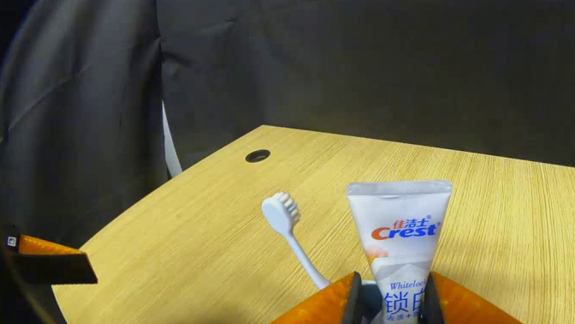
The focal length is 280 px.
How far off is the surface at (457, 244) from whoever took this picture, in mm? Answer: approx. 251 mm
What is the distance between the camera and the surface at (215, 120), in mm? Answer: approx. 796 mm
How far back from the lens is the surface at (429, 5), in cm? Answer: approx. 30 cm
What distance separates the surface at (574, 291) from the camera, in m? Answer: approx. 0.13 m
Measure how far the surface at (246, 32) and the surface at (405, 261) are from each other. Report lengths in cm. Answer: approx. 68 cm
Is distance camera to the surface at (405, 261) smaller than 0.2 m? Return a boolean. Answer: true
